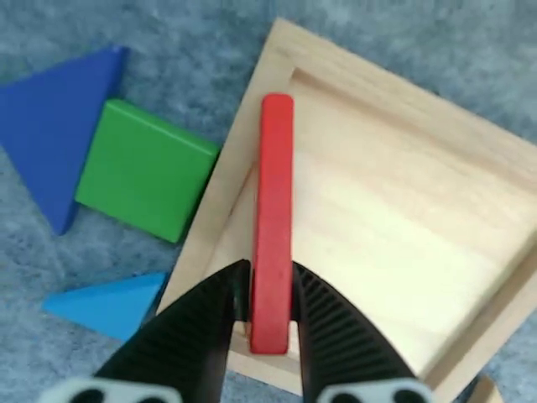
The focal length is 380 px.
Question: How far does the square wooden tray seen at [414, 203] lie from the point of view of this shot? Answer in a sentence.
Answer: The depth is 12.9 cm.

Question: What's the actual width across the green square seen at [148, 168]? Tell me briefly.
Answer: Close to 3.6 cm.

